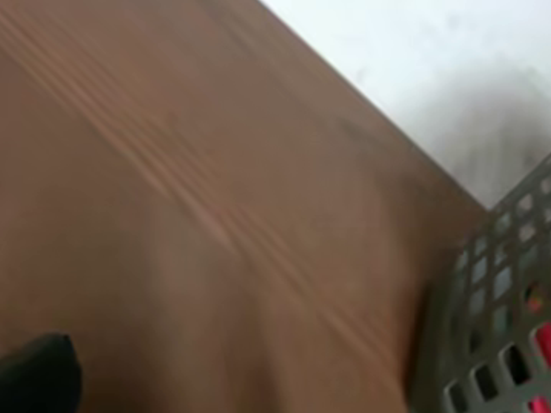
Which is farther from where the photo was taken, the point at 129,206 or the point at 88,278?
the point at 129,206

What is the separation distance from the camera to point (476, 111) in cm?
57.2

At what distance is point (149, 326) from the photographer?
26.2cm

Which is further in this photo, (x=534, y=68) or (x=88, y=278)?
(x=534, y=68)

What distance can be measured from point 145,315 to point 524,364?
19.8 cm

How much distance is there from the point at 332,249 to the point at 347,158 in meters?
0.131

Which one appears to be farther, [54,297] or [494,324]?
[494,324]

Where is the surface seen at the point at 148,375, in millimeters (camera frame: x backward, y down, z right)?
(-247, 80, -60)

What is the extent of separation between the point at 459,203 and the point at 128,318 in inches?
17.30

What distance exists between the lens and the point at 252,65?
1.603ft

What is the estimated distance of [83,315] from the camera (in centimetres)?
24.6

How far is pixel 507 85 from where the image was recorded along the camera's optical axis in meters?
0.546

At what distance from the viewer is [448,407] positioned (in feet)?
0.938

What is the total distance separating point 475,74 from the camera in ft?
1.814

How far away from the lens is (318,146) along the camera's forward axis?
0.469 m

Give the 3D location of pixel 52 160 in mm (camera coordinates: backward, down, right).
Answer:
(-290, -26, -124)

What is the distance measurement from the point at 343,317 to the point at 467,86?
0.354m

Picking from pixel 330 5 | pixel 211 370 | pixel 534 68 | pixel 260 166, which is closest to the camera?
pixel 211 370

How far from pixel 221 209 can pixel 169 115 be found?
84 millimetres

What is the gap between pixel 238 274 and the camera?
0.317m

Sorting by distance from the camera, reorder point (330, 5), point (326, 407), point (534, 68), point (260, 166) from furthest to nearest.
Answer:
1. point (330, 5)
2. point (534, 68)
3. point (260, 166)
4. point (326, 407)

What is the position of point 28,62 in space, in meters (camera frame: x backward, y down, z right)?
(-0.324, -0.091, -0.155)

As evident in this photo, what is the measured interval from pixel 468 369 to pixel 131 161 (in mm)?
239
